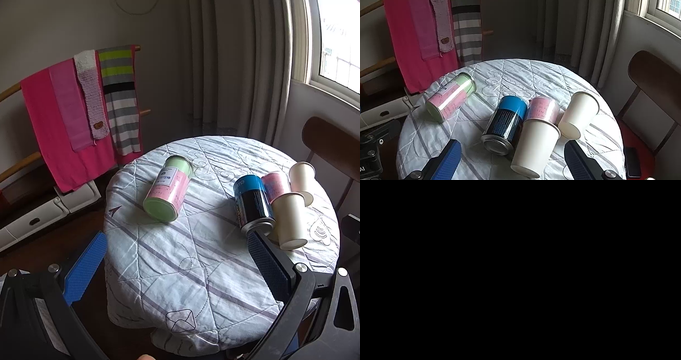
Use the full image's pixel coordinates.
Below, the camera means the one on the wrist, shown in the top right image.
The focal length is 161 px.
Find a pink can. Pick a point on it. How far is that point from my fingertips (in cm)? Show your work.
Where the fingertips would meet: at (513, 144), depth ≈ 12.9 cm
Pink can: at (542, 109), depth ≈ 30.7 cm
Ahead = object depth − fingertip depth = 30.7 − 12.9 = 17.8 cm
Right of the fingertips ≈ 5.8 cm
Down from the fingertips ≈ -1.9 cm
Straight-line distance = √(ahead² + right² + down²) = √(17.8² + 5.8² + (-1.9)²) = 18.8 cm
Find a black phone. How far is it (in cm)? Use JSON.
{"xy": [633, 162], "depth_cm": 53.2}
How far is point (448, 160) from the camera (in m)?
0.093
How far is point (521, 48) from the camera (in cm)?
155.7
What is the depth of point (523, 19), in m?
1.396
